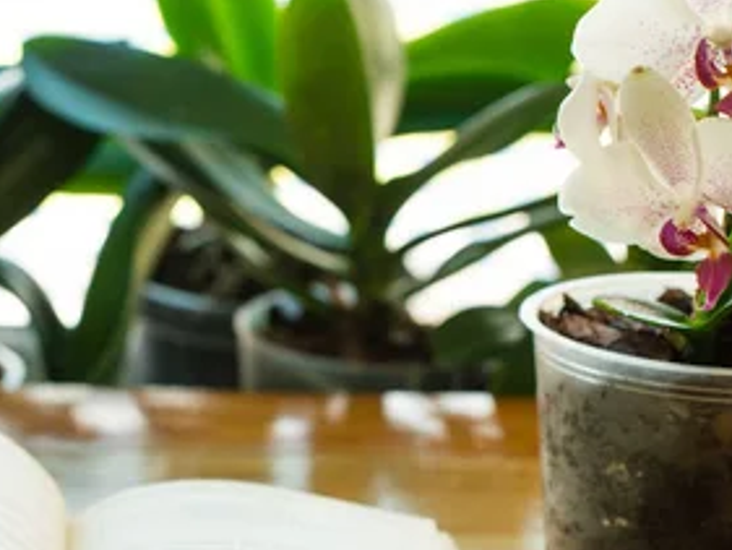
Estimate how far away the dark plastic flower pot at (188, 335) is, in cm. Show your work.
Endpoints: (128, 342), (236, 342)
Real size ≈ 9.8 cm
Size in pixels = 236 - 128 = 108 px
Focal length ≈ 1670 px
Distance = focal length * real size / size in pixels = 1670 * 9.8 / 108 = 151.5 cm
